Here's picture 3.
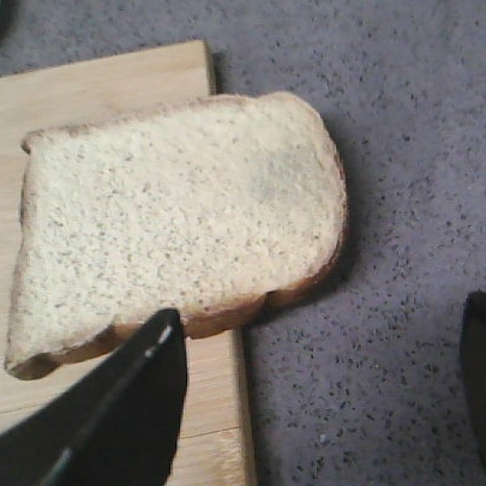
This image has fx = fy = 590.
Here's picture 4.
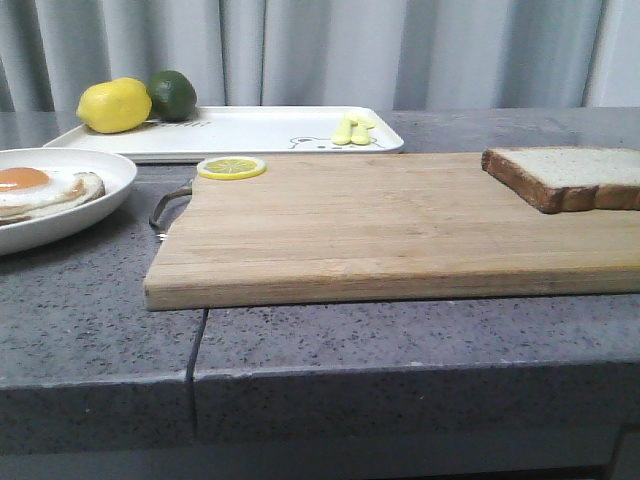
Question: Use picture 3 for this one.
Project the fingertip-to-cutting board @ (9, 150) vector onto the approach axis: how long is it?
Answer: about 0.186m

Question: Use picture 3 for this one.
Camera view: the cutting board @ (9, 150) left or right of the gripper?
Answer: left

